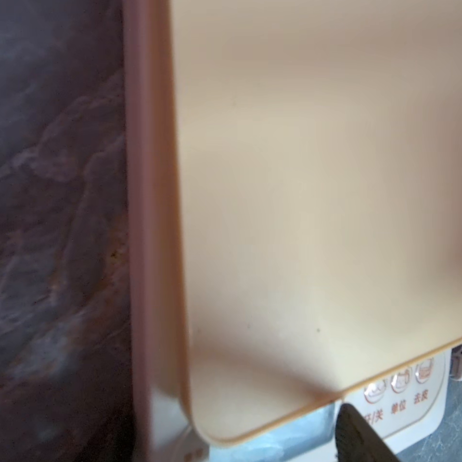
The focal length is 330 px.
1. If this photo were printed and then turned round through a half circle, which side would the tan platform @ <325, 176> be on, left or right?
left
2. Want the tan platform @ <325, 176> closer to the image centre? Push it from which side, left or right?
right
